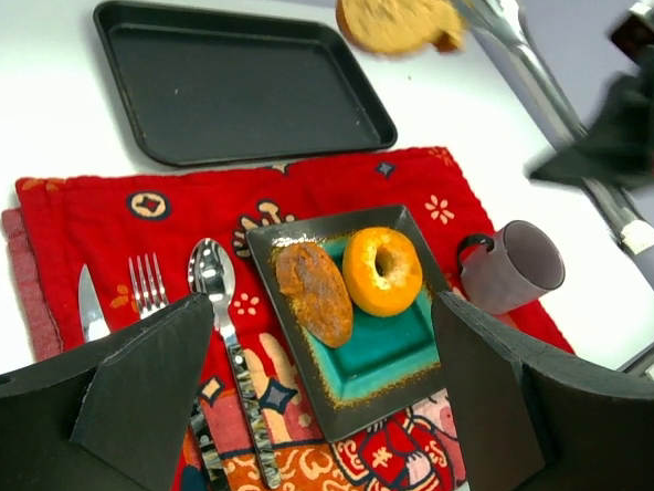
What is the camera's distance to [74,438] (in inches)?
2.80

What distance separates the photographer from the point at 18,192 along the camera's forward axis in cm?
35.7

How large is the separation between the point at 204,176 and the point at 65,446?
39.2 cm

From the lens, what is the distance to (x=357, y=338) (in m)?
0.419

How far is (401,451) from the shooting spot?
1.259 ft

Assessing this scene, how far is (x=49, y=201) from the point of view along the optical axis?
14.27 inches

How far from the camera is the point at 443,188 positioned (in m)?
0.591

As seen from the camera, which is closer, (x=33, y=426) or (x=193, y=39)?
(x=33, y=426)

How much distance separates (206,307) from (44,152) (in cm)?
35.3

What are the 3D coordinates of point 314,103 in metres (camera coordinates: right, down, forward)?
(-0.017, -0.192, 0.589)

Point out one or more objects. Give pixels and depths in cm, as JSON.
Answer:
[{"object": "fork", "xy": [146, 285], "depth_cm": 36.1}]

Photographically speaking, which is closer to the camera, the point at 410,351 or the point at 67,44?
the point at 410,351

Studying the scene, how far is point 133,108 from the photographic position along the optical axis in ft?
1.498

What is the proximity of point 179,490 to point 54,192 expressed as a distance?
0.259 m

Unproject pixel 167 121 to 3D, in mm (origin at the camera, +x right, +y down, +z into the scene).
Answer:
(-173, -135, 472)

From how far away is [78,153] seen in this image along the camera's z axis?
0.412 metres

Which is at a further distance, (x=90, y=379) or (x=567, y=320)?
(x=567, y=320)

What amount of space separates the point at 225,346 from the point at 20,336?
0.487 feet
